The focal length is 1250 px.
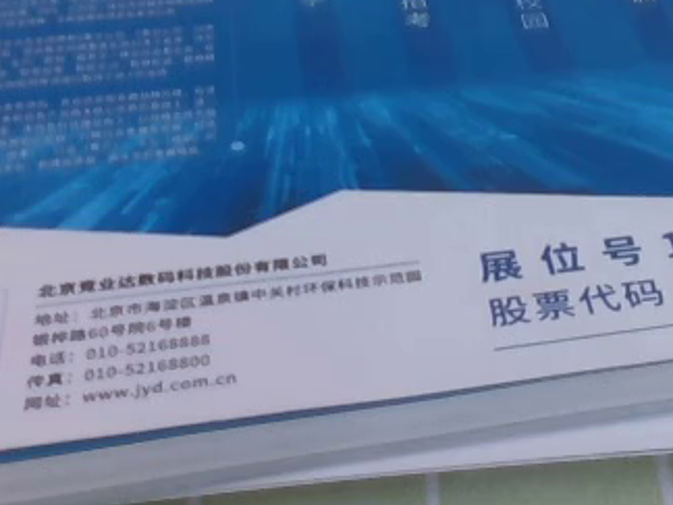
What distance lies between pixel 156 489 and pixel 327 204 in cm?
6.7

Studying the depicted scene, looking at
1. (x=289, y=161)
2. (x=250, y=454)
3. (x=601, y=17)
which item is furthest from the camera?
(x=601, y=17)

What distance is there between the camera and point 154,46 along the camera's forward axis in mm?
308

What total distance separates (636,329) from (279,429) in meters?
0.069

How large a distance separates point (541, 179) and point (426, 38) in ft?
0.189

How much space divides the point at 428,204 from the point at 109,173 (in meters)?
0.070

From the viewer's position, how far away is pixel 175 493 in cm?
24.2

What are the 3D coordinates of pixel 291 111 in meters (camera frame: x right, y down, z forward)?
(-0.010, -0.032, 0.288)

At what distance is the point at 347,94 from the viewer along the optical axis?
11.45 inches

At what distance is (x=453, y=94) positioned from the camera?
0.947 ft

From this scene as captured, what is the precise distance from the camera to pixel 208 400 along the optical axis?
0.764ft

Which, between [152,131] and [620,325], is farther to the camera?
[152,131]

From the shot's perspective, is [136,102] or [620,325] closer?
[620,325]

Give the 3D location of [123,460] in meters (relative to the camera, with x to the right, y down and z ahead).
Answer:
(-0.038, 0.037, 0.232)

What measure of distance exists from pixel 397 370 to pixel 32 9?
15.0 cm

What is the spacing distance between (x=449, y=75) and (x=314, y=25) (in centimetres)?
3.9

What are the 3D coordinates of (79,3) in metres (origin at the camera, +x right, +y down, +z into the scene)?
(-0.064, -0.063, 0.323)

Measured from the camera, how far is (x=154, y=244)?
0.854 ft

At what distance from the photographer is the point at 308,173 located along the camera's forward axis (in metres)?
0.272

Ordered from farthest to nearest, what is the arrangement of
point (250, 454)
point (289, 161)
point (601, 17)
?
point (601, 17) > point (289, 161) > point (250, 454)

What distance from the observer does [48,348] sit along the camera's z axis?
24.4cm

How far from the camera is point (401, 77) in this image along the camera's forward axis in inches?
11.58

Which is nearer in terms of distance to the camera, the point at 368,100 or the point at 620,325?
the point at 620,325
